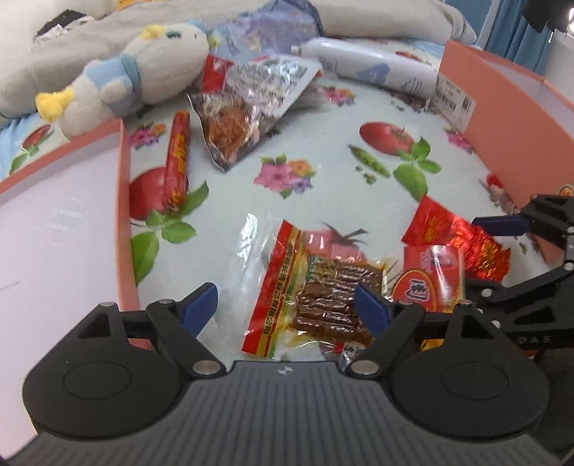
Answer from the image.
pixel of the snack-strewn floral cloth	(323, 143)
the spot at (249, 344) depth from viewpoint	15.4 cm
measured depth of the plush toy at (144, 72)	25.3 cm
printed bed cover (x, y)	(323, 190)
